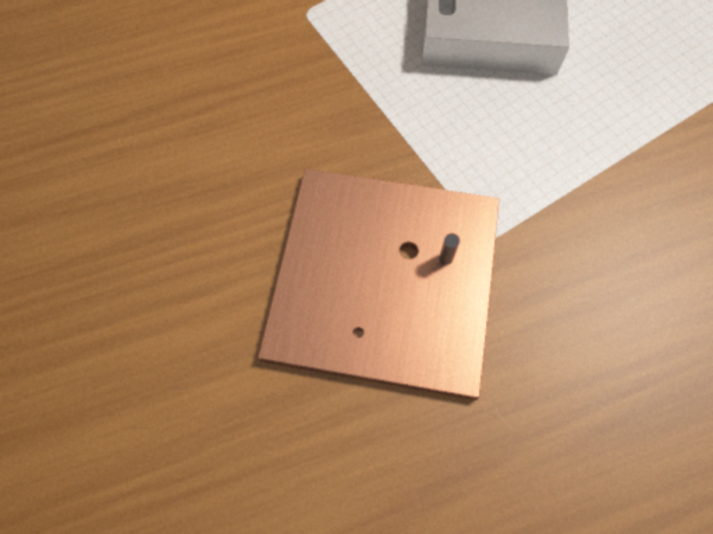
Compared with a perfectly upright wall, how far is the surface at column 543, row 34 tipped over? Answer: 90 deg
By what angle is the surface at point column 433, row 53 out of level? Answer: 90 deg
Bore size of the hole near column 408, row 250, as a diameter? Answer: 12 millimetres
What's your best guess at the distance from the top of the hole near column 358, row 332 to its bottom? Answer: 7 millimetres
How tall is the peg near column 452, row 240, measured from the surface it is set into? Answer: 27 millimetres
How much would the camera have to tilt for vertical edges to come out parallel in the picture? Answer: 68 deg
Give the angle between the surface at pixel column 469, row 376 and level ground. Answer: 0 deg
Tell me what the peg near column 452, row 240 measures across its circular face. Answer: 9 millimetres
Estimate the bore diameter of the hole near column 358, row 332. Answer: 7 millimetres
